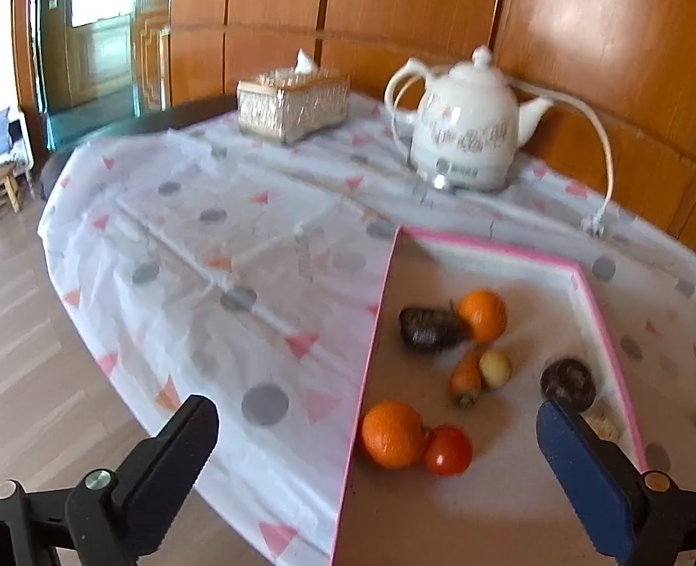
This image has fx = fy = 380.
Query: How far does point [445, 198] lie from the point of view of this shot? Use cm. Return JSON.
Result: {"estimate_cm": 45.3}
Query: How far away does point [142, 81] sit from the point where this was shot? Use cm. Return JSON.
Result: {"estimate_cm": 202.9}
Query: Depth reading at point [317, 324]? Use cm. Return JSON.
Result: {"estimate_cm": 28.9}
